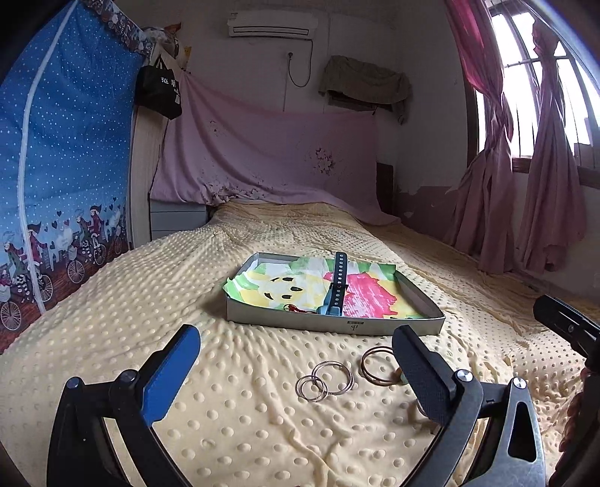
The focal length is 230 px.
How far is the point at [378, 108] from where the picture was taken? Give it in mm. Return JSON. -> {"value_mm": 1633}
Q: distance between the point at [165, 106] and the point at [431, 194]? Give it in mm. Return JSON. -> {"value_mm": 1818}
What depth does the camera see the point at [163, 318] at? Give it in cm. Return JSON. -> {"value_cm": 27.5}
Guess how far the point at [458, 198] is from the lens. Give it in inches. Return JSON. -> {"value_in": 40.7}
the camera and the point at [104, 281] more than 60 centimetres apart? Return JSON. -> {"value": false}
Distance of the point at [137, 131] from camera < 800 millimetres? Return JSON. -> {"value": false}
